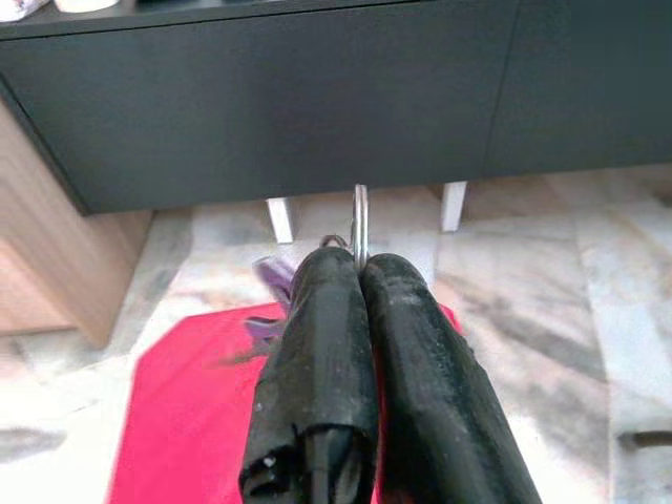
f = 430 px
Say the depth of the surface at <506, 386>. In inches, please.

29.6 inches

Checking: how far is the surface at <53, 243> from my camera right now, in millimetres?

738 millimetres

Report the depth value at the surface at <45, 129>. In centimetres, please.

68.2 centimetres

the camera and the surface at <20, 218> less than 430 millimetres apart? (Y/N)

N

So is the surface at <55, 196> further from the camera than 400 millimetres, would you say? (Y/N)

Y

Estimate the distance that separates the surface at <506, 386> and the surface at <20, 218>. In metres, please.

0.860 metres

